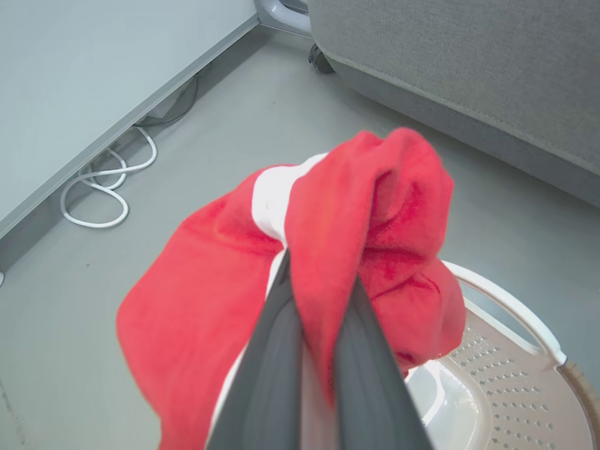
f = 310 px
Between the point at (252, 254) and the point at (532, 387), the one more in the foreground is the point at (252, 254).
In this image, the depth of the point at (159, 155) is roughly 58.4 cm.
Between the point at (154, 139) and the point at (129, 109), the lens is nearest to the point at (129, 109).
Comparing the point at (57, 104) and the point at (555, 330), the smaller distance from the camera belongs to the point at (555, 330).
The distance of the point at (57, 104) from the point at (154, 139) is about 17.1 cm.
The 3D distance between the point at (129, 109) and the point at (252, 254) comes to 52.4 cm.
